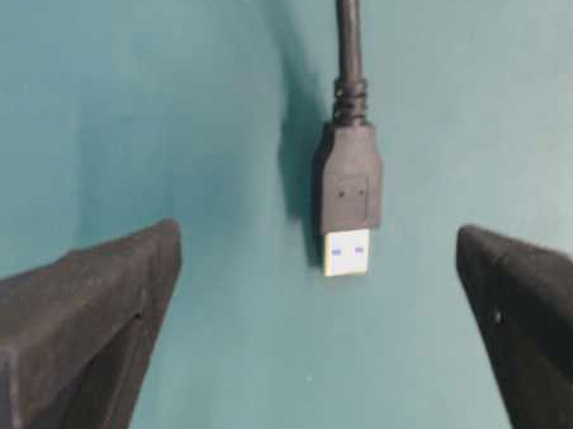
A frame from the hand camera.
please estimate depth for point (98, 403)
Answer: 5.4 in
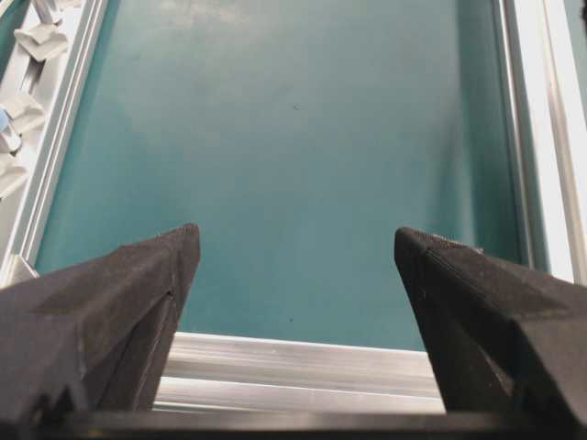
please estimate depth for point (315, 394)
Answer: 9.3 in
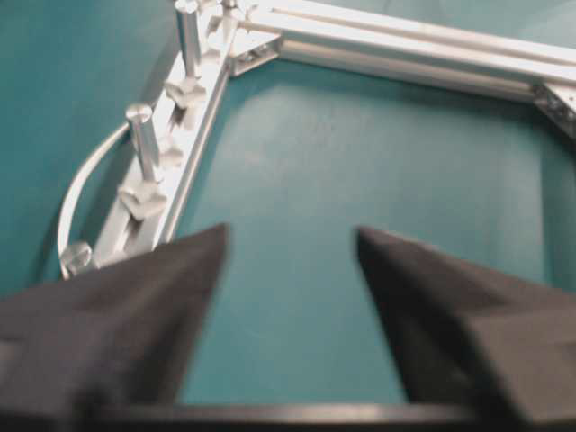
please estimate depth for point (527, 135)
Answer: 15.5 in
